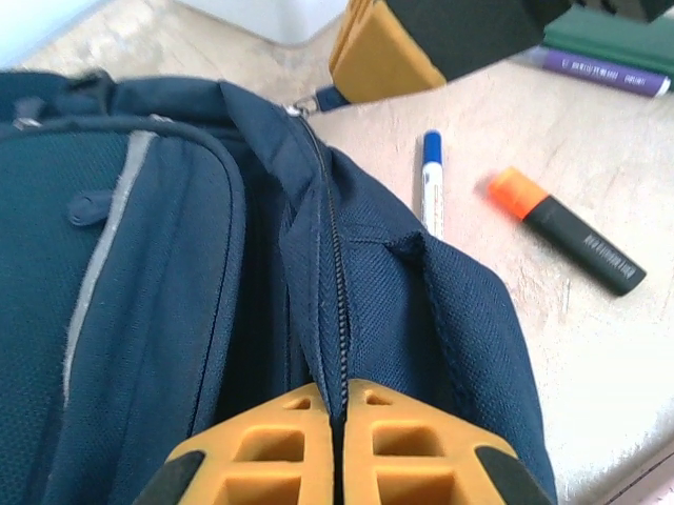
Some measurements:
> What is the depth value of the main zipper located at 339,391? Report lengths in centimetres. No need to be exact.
It's roughly 8 centimetres from the lens.
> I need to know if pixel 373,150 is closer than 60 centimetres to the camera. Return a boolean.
true
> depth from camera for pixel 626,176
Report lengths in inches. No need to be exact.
It's roughly 12 inches from the lens.
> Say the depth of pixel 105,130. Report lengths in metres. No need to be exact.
The depth is 0.17 metres.
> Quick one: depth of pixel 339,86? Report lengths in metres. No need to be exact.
0.16 metres or so.
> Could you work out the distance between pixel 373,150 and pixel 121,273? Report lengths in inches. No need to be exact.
About 8 inches apart.
